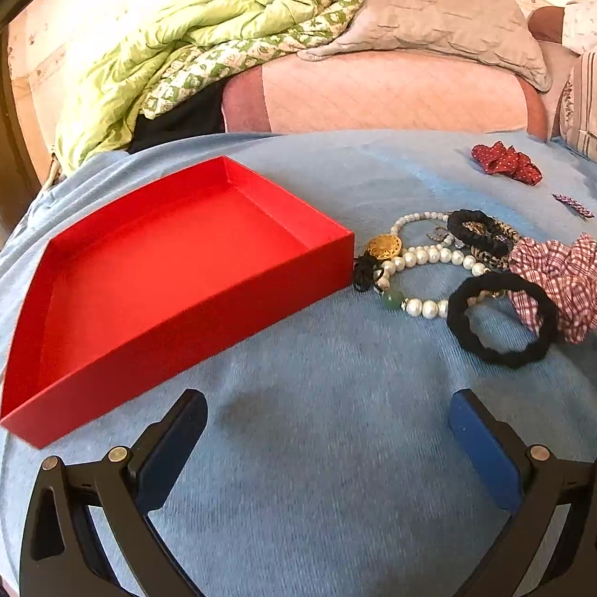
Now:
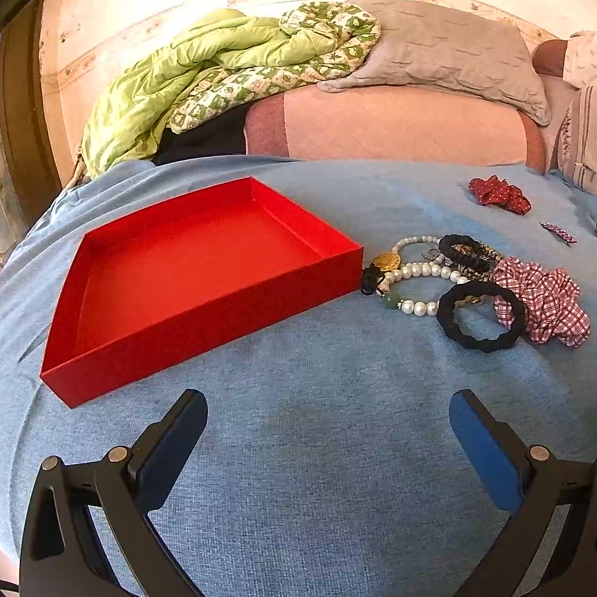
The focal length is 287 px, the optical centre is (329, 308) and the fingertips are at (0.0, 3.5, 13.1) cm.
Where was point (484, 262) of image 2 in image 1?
[502, 243]
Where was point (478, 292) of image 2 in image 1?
[497, 286]
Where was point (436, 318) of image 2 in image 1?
[448, 325]
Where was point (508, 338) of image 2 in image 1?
[538, 348]
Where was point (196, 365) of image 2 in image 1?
[170, 390]
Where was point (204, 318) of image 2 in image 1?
[178, 331]
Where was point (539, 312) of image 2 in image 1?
[569, 308]
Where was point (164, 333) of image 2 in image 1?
[135, 353]
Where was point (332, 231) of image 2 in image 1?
[317, 214]
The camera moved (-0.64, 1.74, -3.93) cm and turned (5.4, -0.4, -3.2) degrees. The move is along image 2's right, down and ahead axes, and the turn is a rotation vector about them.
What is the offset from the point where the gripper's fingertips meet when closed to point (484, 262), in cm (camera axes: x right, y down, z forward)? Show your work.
Match in image 1: (502, 243)
Lens distortion: too large to triangulate
Depth by eye ≈ 21.5 cm
Right of the camera ≈ 13.2 cm
Down from the camera ≈ -3.9 cm
Offset = (right, down, depth) − fingertips = (13.2, -3.9, 21.5) − (0.0, 3.5, 13.1) = (13.2, -7.4, 8.4) cm
Would the fingertips close on that exact spot? no
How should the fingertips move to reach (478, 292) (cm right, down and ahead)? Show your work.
Match in image 1: (497, 286)
Lens distortion: large, but it has little effect on this depth
With the camera's turn undone = (497, 286) rotated by (-5.4, 0.4, 3.2) degrees = (500, 323)
Shift in y = 323 − 292 = 31 px
Pixels from centre = 323 − 308 = 15 px
Depth = (focal length × move down − pixels from centre × move ahead) / shift = (287 × 1.74 − 15 × (-3.93)) / 31 = (499.38 − (-58.95)) / 31 = 558.33 / 31 = 18.0 cm
Right of the camera ≈ 10.3 cm
Down from the camera ≈ -1.1 cm
Offset = (right, down, depth) − fingertips = (10.3, -1.1, 18.0) − (0.0, 3.5, 13.1) = (10.3, -4.6, 4.9) cm
Would the fingertips close on that exact spot? no
